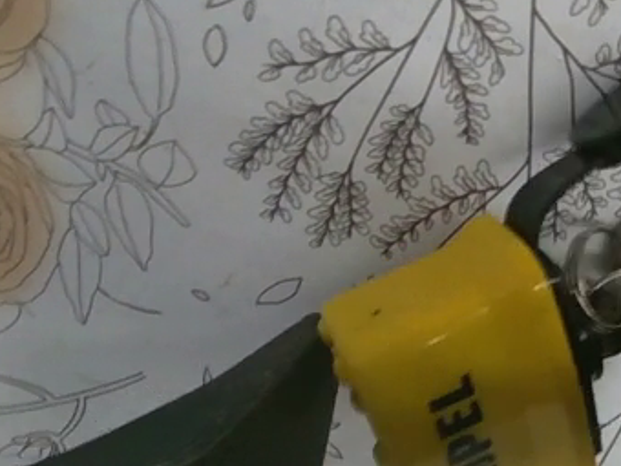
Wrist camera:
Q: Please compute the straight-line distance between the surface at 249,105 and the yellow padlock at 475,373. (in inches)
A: 2.4 inches
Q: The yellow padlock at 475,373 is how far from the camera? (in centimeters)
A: 11.9 centimeters
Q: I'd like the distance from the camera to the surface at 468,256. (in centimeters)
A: 12.4 centimeters
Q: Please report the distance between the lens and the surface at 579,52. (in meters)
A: 0.130 meters
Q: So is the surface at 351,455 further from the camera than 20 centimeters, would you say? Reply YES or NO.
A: NO
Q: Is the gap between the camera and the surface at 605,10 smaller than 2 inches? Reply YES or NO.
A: NO
